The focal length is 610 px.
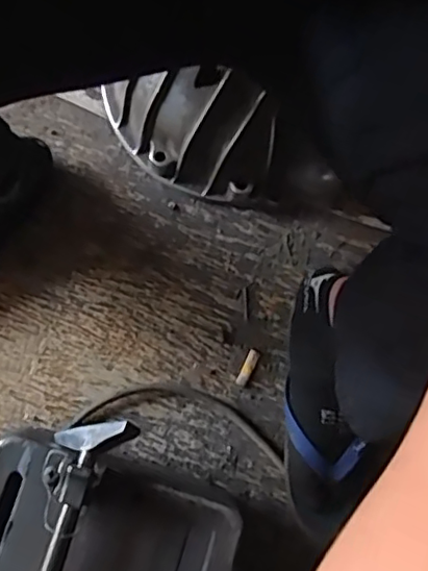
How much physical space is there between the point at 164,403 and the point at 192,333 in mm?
82

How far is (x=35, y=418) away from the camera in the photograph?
65.1 cm

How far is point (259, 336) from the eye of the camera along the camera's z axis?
696mm

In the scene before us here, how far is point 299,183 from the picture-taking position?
69.5 centimetres

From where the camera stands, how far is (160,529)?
587 millimetres

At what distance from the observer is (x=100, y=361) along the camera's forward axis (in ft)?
2.20

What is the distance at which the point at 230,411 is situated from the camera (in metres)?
0.68

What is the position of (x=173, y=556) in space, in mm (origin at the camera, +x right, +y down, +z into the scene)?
(-39, 255, 583)

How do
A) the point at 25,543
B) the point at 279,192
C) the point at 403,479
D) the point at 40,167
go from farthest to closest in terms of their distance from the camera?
the point at 279,192 > the point at 40,167 > the point at 25,543 > the point at 403,479

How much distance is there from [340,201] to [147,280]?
0.809 ft

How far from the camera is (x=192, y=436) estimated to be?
66.7 centimetres

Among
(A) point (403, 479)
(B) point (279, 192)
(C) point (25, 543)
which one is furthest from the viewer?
(B) point (279, 192)

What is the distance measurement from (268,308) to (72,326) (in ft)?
0.73

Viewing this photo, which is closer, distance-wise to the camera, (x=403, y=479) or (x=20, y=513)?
(x=403, y=479)

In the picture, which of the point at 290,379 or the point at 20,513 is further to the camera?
the point at 290,379

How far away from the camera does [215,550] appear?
0.58m

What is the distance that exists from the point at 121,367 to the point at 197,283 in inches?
5.01

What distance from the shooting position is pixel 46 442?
58.7 centimetres

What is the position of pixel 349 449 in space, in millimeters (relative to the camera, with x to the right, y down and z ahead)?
(137, 167, 641)

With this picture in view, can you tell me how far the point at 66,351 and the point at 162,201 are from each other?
204 mm

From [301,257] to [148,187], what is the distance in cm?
19.6

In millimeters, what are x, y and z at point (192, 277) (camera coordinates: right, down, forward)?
(-25, -9, 701)

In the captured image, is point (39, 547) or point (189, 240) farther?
point (189, 240)
